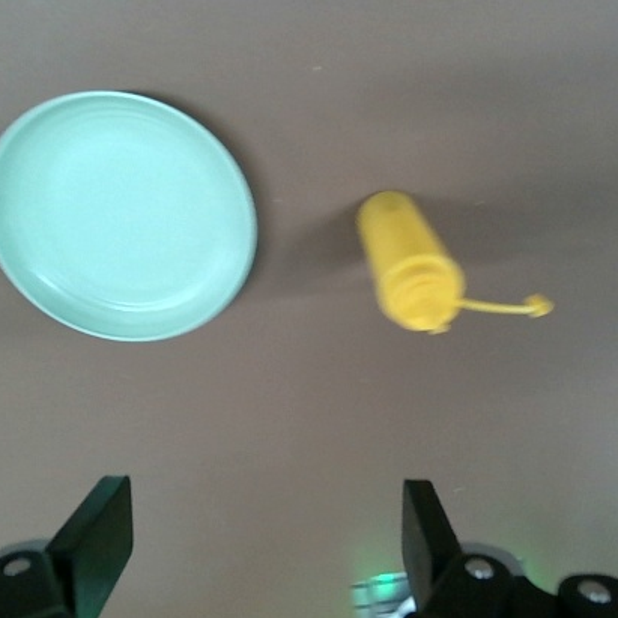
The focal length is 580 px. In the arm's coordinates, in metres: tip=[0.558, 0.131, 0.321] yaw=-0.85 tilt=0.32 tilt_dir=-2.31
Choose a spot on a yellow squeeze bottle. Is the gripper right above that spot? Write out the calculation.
Yellow squeeze bottle: at (418, 280)
Spot straight below the gripper: (275, 193)
Offset right in the picture ≈ 0.083 m
Offset up in the picture ≈ -0.014 m
Picture right, in the arm's axes = (cos(yaw), sin(yaw)) = (cos(-0.85), sin(-0.85)) = (0.660, -0.751)
Picture up, in the arm's axes = (-sin(yaw), cos(yaw)) = (0.751, 0.660)
Move = offset right × picture right + offset up × picture up = 0.083 × (0.660, -0.751) + (-0.014) × (0.751, 0.660) = (0.044, -0.072) m
New position = tip + move = (0.558, 0.131) + (0.044, -0.072) = (0.602, 0.059) m
Distance to move = √(0.044² + (-0.072)²) = 0.084 m
Lined up (within 0.02 m)? 0.084 ≥ 0.02, so no
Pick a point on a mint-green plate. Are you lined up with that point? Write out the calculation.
Mint-green plate: at (121, 218)
Spot straight below the gripper: (275, 193)
Offset right in the picture ≈ -0.120 m
Offset up in the picture ≈ -0.016 m
Picture right, in the arm's axes = (cos(yaw), sin(yaw)) = (cos(-0.85), sin(-0.85)) = (0.660, -0.751)
Picture up, in the arm's axes = (-sin(yaw), cos(yaw)) = (0.751, 0.660)
Move = offset right × picture right + offset up × picture up = -0.120 × (0.660, -0.751) + (-0.016) × (0.751, 0.660) = (-0.091, 0.080) m
New position = tip + move = (0.558, 0.131) + (-0.091, 0.080) = (0.467, 0.211) m
Distance to move = √((-0.091)² + 0.080²) = 0.121 m
Lined up (within 0.02 m)? 0.121 ≥ 0.02, so no
